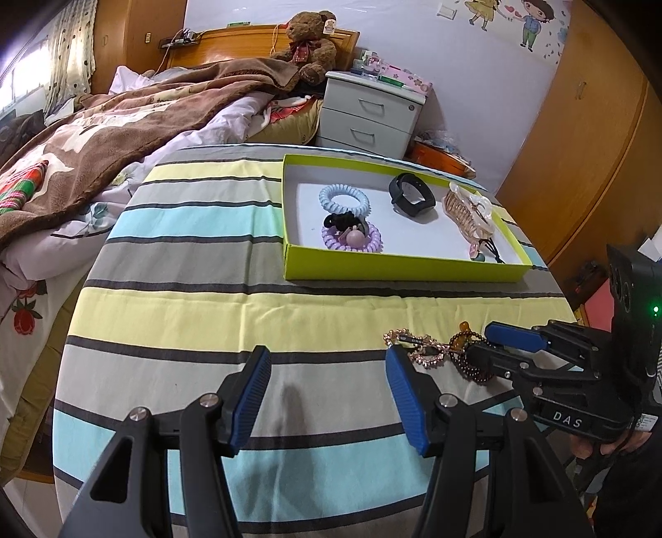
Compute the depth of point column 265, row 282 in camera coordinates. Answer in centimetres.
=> 18.1 cm.
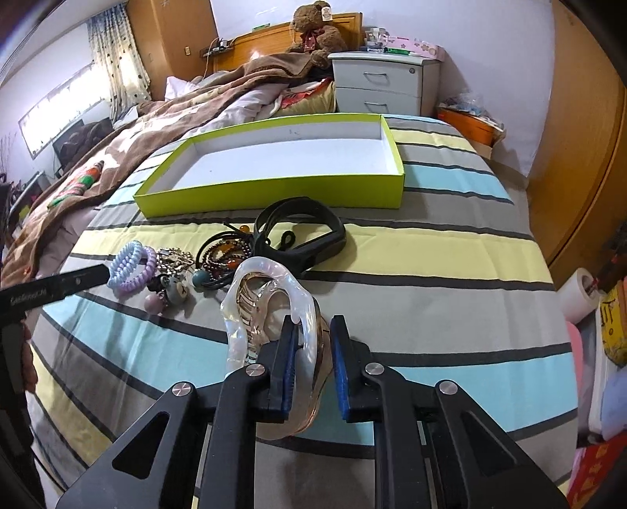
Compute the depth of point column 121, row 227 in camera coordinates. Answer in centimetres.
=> 23.6 cm.
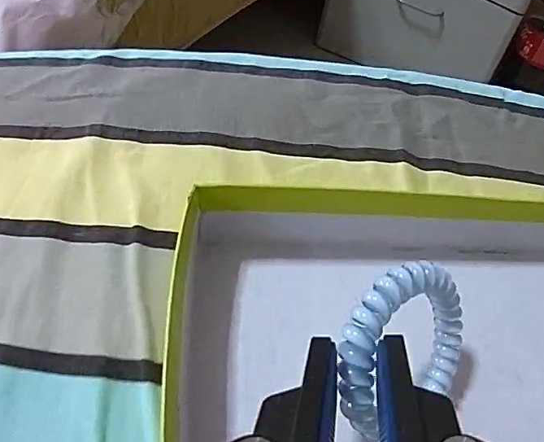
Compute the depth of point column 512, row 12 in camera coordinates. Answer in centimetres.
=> 79.2 cm.
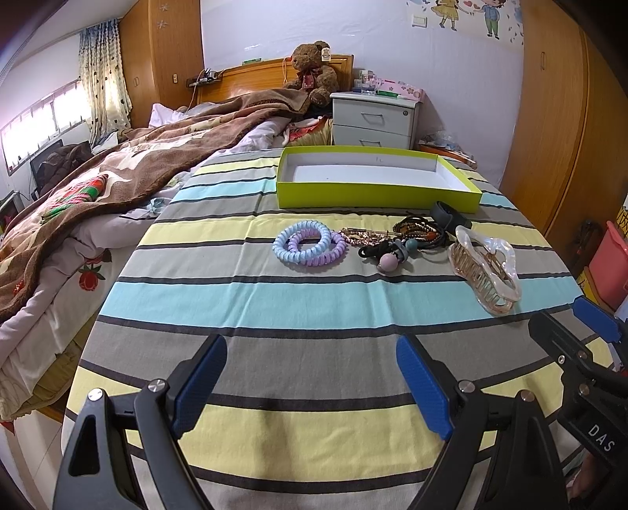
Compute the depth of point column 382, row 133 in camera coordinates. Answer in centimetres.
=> 95.4 cm.
